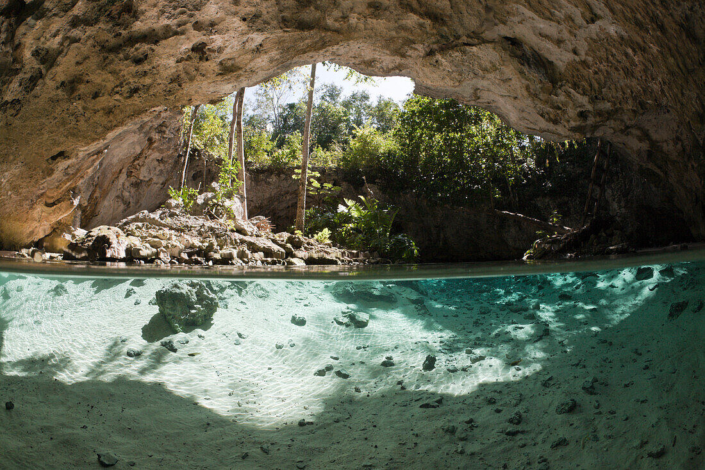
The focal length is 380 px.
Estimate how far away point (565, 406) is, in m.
4.680
